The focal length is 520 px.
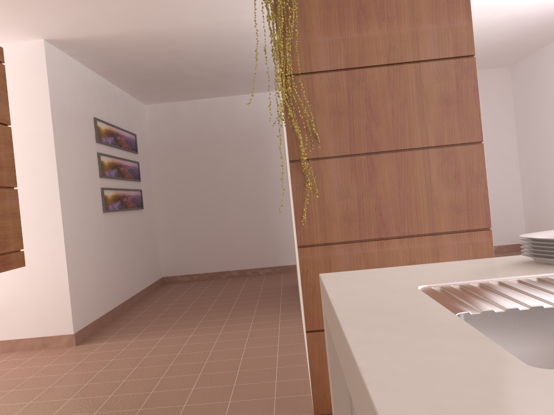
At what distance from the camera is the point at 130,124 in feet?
20.9

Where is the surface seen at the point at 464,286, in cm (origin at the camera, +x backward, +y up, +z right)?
(-119, -18, 43)

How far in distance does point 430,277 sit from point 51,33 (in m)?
3.81

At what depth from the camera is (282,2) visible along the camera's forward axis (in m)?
2.38

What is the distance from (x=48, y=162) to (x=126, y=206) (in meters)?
1.74

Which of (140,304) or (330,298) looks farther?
(140,304)

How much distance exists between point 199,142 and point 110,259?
2490 mm

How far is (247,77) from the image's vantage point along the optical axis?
6.14 m

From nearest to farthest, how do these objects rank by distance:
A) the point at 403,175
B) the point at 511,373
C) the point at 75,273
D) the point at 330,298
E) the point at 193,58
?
1. the point at 511,373
2. the point at 330,298
3. the point at 403,175
4. the point at 75,273
5. the point at 193,58

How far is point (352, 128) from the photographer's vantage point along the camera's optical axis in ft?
7.91

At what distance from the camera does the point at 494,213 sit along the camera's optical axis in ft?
23.3

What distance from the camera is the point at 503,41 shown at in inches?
223

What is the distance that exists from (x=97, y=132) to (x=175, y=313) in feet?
6.40

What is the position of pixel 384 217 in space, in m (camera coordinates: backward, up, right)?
(-2.42, -0.04, 0.50)

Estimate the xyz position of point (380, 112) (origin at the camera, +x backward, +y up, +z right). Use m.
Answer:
(-2.41, 0.44, 0.48)

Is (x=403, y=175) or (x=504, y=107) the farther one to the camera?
(x=504, y=107)

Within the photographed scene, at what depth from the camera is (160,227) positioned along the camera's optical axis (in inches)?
283

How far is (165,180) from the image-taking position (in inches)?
282

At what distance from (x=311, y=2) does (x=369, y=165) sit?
2.64ft

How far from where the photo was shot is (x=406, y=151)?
241 centimetres

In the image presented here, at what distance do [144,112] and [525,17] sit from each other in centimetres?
472

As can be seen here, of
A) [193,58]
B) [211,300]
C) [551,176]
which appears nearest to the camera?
[193,58]

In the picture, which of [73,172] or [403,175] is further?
[73,172]
